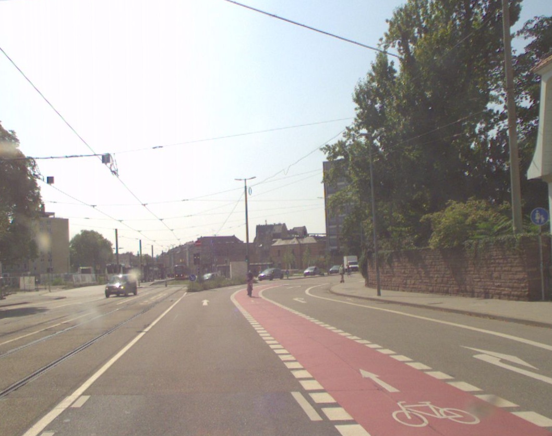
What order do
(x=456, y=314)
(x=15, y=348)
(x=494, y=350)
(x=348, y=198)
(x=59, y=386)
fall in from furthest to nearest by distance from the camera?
(x=348, y=198), (x=456, y=314), (x=15, y=348), (x=494, y=350), (x=59, y=386)

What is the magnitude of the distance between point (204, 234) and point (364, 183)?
1746 cm

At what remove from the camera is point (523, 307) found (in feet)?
55.0

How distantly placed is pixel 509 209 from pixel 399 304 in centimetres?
701

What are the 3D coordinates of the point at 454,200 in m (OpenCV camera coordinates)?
(8.90, -0.76, 27.51)

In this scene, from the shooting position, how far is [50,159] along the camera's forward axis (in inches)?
749

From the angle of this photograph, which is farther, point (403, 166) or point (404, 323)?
point (403, 166)

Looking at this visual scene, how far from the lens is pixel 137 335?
12.2 metres

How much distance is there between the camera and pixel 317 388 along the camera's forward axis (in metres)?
6.27

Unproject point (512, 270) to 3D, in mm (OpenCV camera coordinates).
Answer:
(8569, 2010, 19809)

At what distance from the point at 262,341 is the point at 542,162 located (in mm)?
13177

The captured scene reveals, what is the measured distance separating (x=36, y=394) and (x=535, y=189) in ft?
91.7

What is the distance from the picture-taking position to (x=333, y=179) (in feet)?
170

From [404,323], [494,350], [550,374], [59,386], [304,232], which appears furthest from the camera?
[304,232]

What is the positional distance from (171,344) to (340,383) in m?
4.99

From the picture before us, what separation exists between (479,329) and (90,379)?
951cm

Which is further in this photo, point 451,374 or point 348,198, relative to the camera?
point 348,198

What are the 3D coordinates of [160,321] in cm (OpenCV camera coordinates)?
(-393, 339, 1627)

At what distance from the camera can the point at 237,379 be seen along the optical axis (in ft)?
23.1

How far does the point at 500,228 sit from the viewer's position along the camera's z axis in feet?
71.9

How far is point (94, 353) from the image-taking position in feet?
30.9

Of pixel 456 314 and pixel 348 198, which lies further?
pixel 348 198

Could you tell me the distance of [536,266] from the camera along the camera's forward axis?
18.8m
